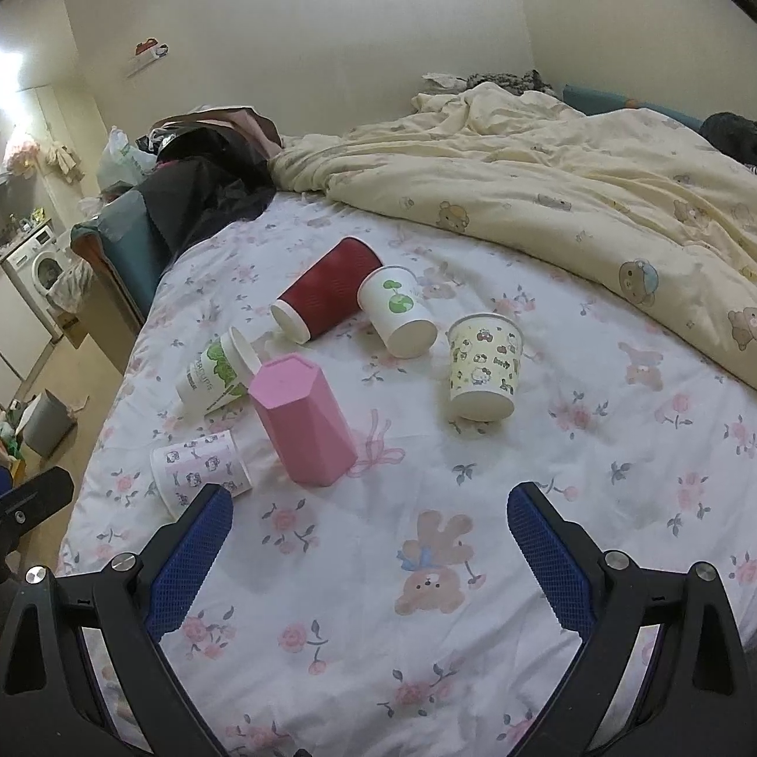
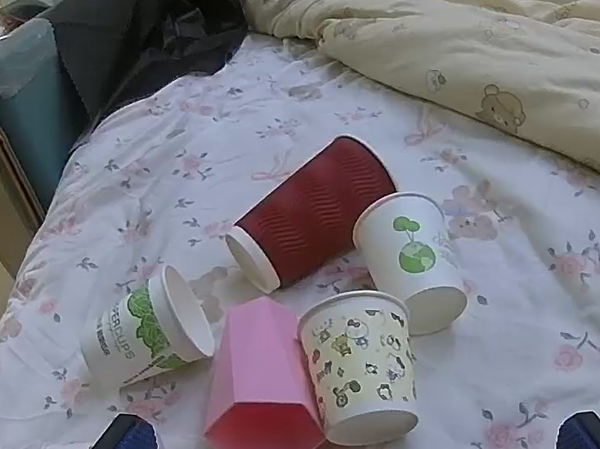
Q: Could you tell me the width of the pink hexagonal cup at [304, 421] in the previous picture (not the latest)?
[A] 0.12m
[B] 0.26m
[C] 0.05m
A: C
